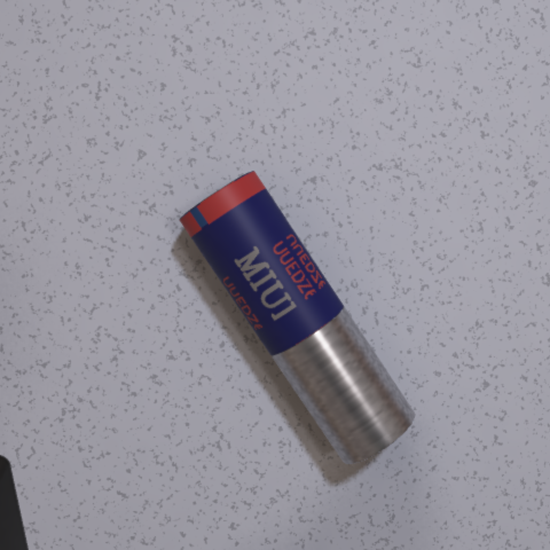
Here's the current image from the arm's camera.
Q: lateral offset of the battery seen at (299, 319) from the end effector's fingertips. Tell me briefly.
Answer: Just about 0.009 metres to the left.
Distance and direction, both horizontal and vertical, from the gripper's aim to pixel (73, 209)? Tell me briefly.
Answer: Just 0.065 metres to the left and 0.012 metres up.
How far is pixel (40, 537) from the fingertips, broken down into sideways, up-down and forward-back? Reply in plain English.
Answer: Approximately 0.074 metres to the left, 0.062 metres down and 0.054 metres forward.
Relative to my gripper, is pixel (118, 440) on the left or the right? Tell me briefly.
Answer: Pixel (118, 440)? left.
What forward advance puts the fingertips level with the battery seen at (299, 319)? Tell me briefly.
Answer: Estimated 0.066 metres.
